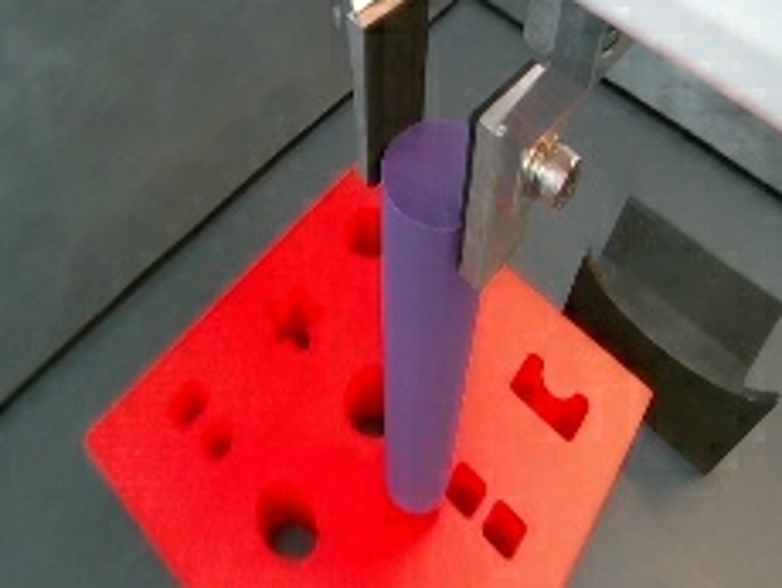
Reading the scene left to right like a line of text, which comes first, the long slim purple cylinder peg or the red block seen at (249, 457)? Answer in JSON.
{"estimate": "the red block"}
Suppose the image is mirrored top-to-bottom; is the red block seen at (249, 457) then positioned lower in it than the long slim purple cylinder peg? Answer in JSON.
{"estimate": "no"}
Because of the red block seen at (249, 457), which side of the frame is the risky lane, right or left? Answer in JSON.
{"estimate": "left"}
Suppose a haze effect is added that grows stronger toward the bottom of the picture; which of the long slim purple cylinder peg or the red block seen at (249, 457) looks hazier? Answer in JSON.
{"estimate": "the red block"}
